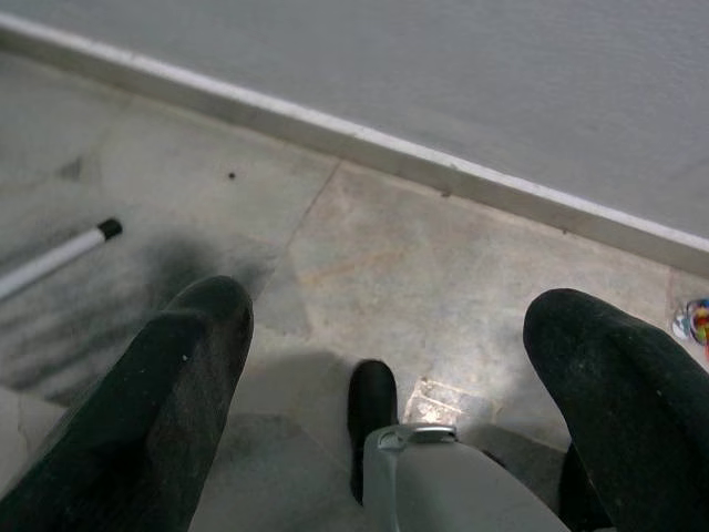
(1) quick check: the surface at [19, 220] or the surface at [396, 44] closer to cam?
Solution: surface at [396, 44]
(2) What is the direct line distance between the surface at [600, 116] and the surface at [663, 454] in centimetres? Just the number.
Solution: 51.4
(3) From the camera, how far is the surface at [367, 257] in centimetres? Just the number.
Solution: 69.6
(4) What's the depth to the surface at [400, 184] in centimetres? Just the number.
Solution: 72.1
(5) Tell me the distance from the camera to the surface at [663, 454]. Answer in centimetres. Just the number.
Solution: 6.3
(6) I'd like to know the distance between the surface at [400, 184] and the surface at [396, 44]. Answer in centimetres. Just the number.
Solution: 26.3
(7) How much farther from the viewer is the surface at [669, 311] than the surface at [600, 116] in centimetres? Just the number.
Solution: 20.0
(8) What distance separates the surface at [669, 311] from the surface at [367, 257] in centimetres? Just the number.
Solution: 47.0
